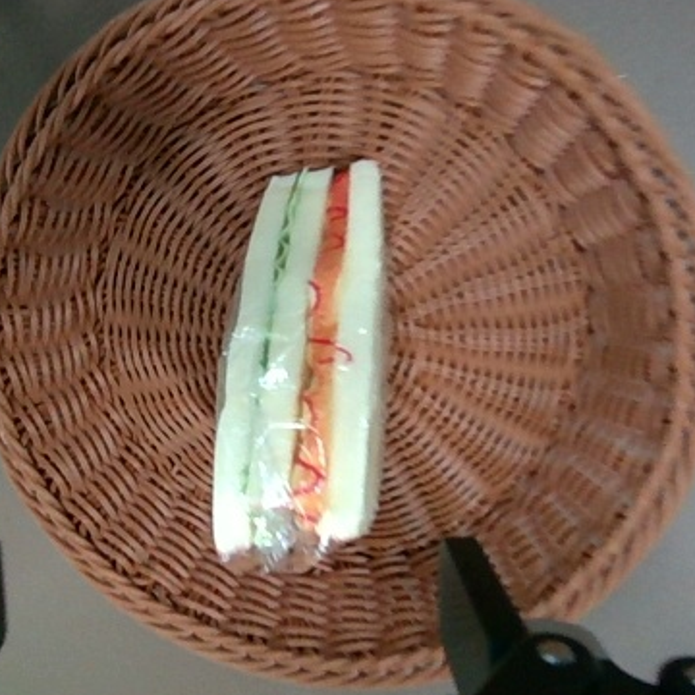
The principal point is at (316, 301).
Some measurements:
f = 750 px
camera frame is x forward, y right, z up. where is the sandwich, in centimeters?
(25.0, -0.3, -2.0)
